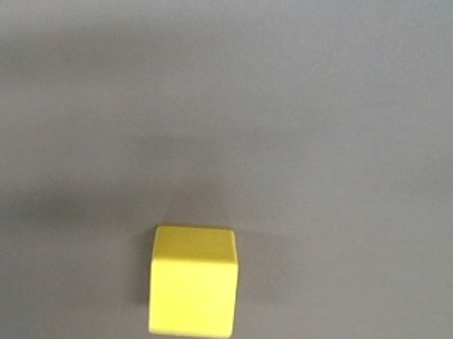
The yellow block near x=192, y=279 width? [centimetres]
5cm.
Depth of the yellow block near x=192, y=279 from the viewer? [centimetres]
33cm.
